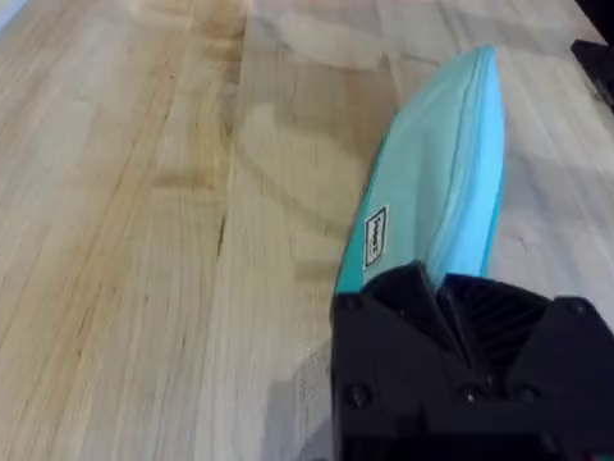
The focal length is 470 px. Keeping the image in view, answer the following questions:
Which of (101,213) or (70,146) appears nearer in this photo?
(101,213)

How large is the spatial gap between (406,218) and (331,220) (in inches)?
4.22

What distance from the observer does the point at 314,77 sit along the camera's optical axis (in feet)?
1.331

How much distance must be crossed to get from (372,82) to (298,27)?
0.097 metres

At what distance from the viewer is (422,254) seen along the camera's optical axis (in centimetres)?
19.1

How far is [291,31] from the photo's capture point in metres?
0.446

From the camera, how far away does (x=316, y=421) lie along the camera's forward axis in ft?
0.746

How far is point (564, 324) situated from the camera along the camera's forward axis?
149mm

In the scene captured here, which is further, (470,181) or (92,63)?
(92,63)

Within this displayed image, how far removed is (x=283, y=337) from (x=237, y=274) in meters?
0.046

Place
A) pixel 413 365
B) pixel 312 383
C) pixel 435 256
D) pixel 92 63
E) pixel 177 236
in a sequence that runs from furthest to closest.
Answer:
pixel 92 63, pixel 177 236, pixel 312 383, pixel 435 256, pixel 413 365

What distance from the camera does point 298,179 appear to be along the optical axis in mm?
326

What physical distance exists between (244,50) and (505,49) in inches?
11.77

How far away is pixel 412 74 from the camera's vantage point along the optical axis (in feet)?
1.444

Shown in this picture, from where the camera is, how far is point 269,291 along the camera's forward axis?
267 mm

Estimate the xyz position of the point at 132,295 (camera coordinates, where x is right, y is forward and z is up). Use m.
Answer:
(-0.092, 0.251, -0.034)

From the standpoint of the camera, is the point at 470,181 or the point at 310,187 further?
the point at 310,187

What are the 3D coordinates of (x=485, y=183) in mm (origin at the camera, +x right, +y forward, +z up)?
(74, 190, 19)

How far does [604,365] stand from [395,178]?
0.380ft

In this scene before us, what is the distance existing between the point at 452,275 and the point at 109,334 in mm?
168

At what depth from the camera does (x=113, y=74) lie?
0.357 metres

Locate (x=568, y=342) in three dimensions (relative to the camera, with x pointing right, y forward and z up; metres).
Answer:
(0.082, 0.142, -0.035)

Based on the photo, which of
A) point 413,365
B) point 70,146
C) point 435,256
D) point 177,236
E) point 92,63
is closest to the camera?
point 413,365
